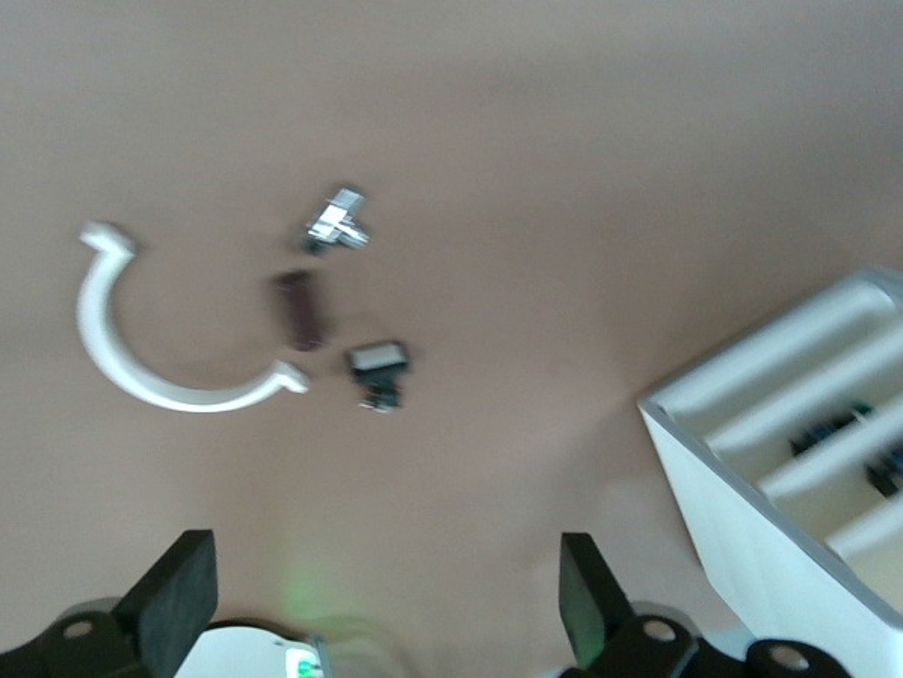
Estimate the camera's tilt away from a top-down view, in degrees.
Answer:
31
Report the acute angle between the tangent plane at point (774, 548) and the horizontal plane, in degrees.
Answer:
88
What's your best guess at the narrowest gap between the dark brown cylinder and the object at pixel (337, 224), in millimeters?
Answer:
23
